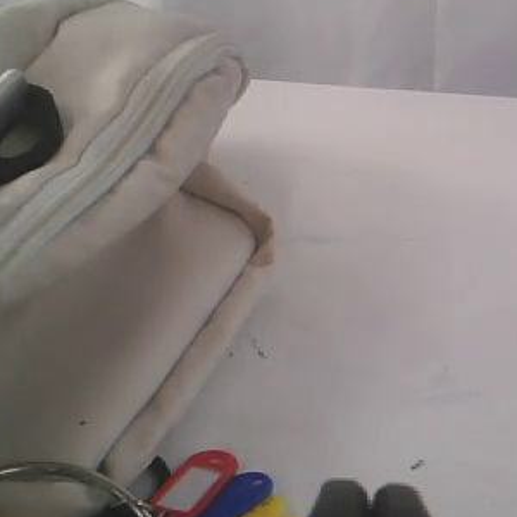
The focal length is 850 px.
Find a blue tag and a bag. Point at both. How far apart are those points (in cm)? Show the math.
Blue tag: pixel (247, 488), depth ≈ 32.8 cm
Bag: pixel (40, 316), depth ≈ 33.6 cm
Difference in the image plane ≈ 10.6 cm
Depth difference = 33.6 − 32.8 = 0.8 cm
Distance = √(difference in the image plane² + depth difference²) = √(10.6² + 0.8²) = 10.6 cm
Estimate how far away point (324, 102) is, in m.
0.671
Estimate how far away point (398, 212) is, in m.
0.530
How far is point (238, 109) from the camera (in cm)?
65.3
